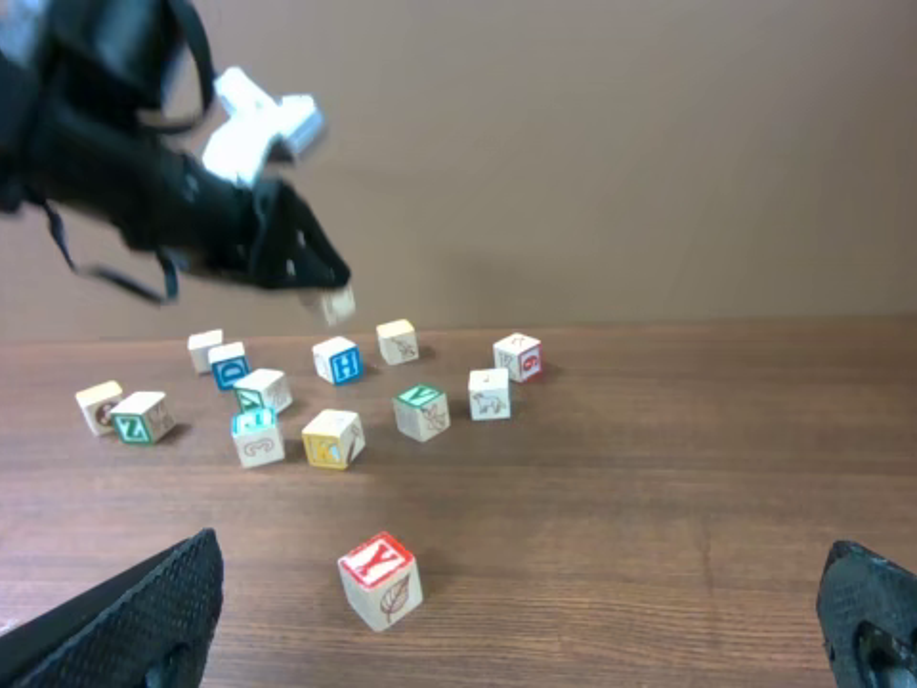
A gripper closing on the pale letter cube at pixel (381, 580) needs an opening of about 0.039m.
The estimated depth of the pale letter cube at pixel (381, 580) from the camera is 0.305m.
